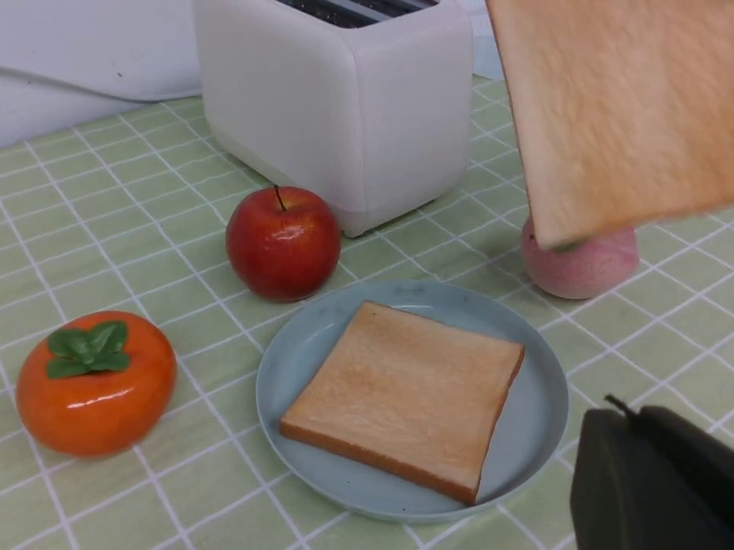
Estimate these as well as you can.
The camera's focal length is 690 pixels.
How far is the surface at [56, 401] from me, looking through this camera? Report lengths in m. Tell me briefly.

The depth at the surface at [56, 401] is 0.349 metres.

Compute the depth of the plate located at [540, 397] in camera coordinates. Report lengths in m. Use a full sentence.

The camera is separated from the plate located at [540, 397] by 0.427 metres.

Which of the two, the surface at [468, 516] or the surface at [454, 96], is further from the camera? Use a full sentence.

Comparing how far the surface at [468, 516] and the surface at [454, 96] are from the camera, the farther is the surface at [454, 96].

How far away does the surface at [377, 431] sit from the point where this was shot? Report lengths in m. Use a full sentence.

In camera coordinates, the surface at [377, 431] has a depth of 0.379 metres.

